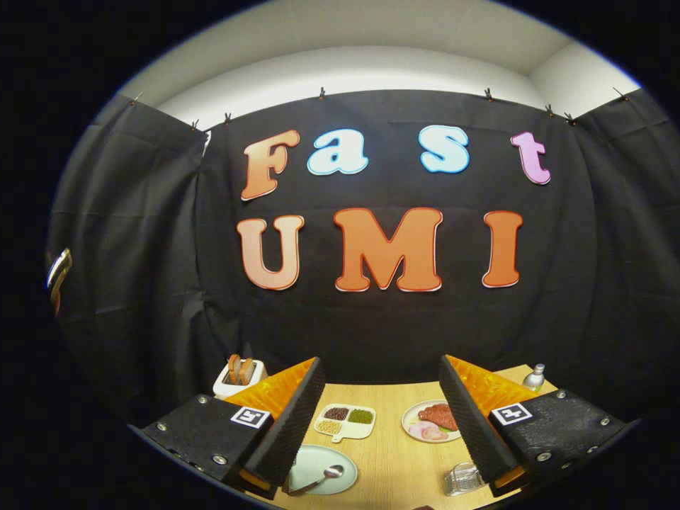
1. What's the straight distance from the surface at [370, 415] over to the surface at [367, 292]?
48 cm
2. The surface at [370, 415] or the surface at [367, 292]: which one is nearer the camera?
The surface at [370, 415]
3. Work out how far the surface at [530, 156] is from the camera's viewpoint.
62 cm
